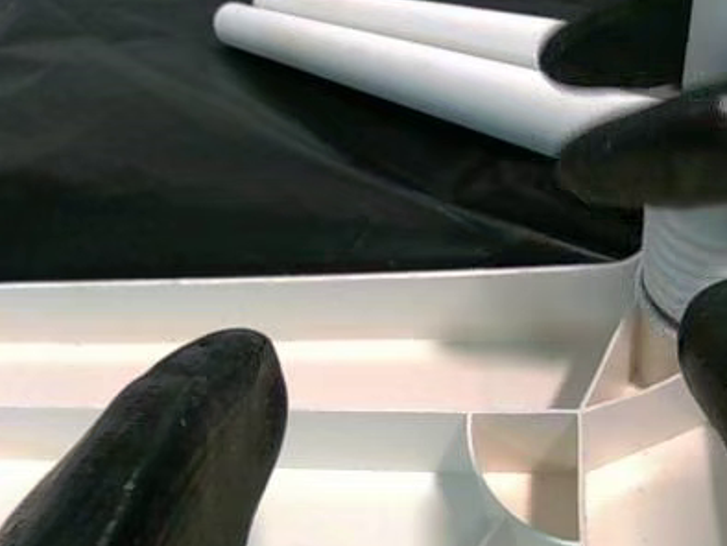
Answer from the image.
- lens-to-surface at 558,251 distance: 0.245 m
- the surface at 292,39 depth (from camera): 0.357 m
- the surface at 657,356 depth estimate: 0.195 m
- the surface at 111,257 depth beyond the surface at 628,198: 0.136 m
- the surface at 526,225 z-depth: 0.257 m
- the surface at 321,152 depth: 0.305 m
